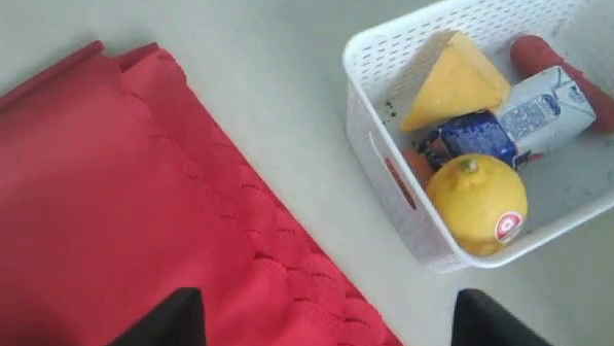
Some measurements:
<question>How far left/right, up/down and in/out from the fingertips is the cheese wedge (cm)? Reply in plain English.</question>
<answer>8.5 cm right, 2.1 cm up and 21.3 cm forward to reach the cheese wedge.</answer>
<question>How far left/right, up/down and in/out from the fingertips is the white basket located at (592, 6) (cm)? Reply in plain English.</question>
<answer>19.0 cm right, 6.5 cm up and 28.1 cm forward to reach the white basket.</answer>
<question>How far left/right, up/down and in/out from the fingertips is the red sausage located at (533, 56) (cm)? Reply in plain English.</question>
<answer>14.7 cm right, 3.2 cm up and 26.8 cm forward to reach the red sausage located at (533, 56).</answer>
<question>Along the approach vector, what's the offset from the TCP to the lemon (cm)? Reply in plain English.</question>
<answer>13.2 cm ahead.</answer>
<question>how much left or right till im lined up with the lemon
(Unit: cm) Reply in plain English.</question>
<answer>Just about 7.4 cm right.</answer>
